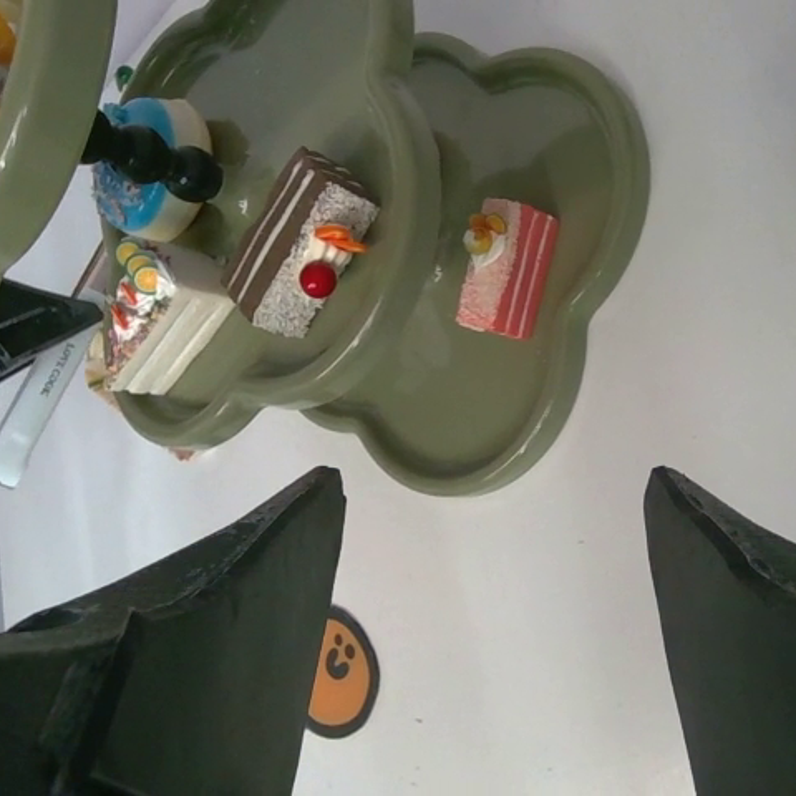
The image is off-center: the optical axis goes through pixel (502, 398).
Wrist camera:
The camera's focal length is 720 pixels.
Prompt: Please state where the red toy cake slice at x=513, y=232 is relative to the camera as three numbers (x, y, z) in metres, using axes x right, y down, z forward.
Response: (0.005, -0.081, 0.349)

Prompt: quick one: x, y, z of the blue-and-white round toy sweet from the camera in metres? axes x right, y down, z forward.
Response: (-0.162, -0.086, 0.319)

